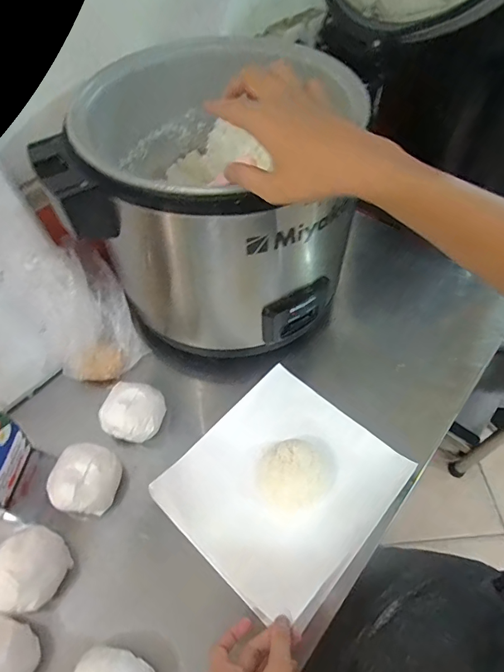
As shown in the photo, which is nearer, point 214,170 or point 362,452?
point 362,452

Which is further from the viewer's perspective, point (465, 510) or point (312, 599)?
point (465, 510)

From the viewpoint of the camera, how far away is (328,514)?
530mm

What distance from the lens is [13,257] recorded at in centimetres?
55.6

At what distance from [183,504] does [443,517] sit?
1.083 meters

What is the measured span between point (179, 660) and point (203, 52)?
0.764m

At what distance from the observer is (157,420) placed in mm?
575

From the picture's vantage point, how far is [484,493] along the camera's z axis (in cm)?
132.4

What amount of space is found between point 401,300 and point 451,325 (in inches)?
3.50

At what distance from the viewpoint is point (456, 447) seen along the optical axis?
1.385 metres

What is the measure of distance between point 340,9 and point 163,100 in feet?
0.882

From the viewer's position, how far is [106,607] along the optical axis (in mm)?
480

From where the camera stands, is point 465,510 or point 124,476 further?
point 465,510

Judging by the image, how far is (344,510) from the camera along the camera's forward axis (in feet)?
1.746

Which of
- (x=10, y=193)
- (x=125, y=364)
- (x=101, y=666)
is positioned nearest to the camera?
(x=101, y=666)

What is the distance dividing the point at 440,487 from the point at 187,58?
4.479 feet

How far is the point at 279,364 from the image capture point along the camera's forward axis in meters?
0.650

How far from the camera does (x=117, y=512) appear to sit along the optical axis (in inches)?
21.27

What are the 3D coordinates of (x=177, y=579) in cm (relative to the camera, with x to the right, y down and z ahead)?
(-9.0, 29.4, 49.3)

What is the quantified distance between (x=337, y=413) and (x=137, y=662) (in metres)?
0.380

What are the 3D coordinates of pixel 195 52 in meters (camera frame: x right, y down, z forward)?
(-0.078, -0.394, 0.566)

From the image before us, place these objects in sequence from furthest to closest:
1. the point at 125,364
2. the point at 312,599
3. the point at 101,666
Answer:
the point at 125,364 > the point at 312,599 > the point at 101,666
